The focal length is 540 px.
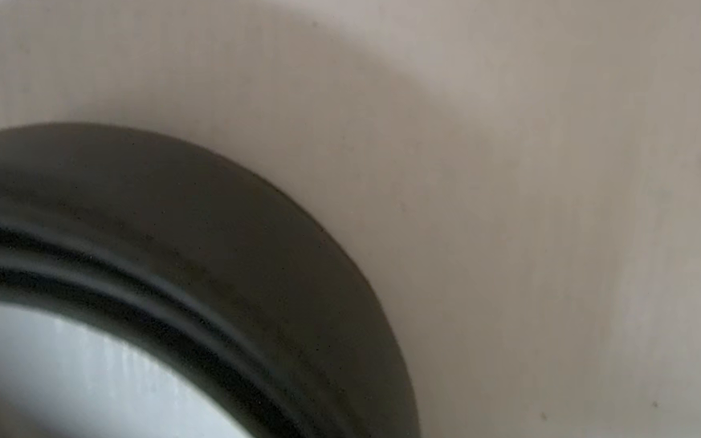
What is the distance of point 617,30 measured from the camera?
76 mm

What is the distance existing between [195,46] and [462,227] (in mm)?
53

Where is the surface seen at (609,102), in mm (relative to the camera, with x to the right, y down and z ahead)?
(40, -17, 80)

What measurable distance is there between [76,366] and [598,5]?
12.0 cm

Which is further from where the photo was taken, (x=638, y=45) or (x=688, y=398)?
(x=688, y=398)

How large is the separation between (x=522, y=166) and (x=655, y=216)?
2.3 cm

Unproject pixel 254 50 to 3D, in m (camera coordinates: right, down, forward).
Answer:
(-0.015, -0.026, 0.086)

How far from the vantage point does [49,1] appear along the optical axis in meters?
0.088

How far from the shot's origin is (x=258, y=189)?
8.9 centimetres

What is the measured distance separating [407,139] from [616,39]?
1.34 inches

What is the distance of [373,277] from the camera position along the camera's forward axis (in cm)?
10.0

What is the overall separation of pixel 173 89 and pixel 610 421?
0.098 m

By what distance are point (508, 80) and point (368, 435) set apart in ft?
0.173

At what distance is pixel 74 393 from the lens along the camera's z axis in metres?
0.123

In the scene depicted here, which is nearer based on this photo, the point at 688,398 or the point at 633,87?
the point at 633,87

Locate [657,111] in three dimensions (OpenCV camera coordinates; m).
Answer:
(0.047, -0.015, 0.079)

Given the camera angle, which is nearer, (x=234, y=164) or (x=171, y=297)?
(x=171, y=297)

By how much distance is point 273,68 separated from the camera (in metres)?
0.087

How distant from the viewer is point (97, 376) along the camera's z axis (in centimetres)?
12.0

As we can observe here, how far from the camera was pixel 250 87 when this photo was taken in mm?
89

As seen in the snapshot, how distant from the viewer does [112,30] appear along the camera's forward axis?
89 mm
